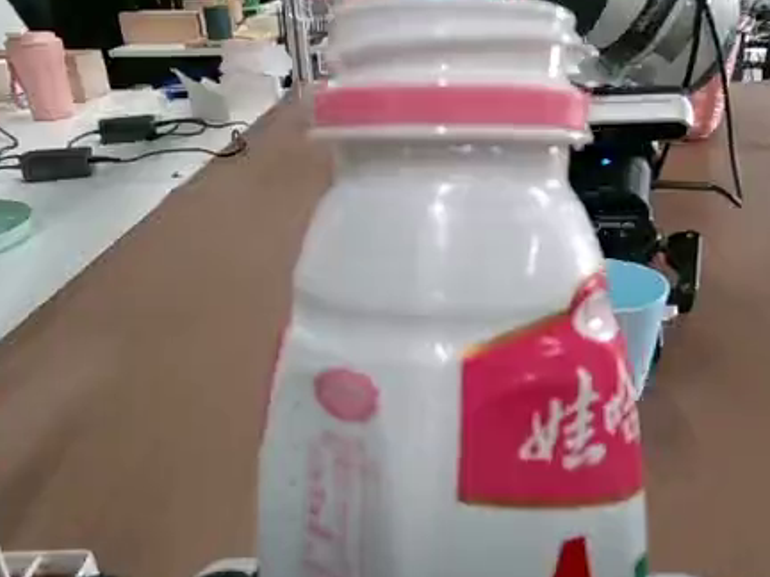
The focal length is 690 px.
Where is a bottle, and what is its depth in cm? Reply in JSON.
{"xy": [451, 463], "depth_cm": 8.5}
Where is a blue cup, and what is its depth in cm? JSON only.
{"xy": [637, 287], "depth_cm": 46.4}
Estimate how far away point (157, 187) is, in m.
0.896
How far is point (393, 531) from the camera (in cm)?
8.6
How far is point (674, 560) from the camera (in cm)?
34.8
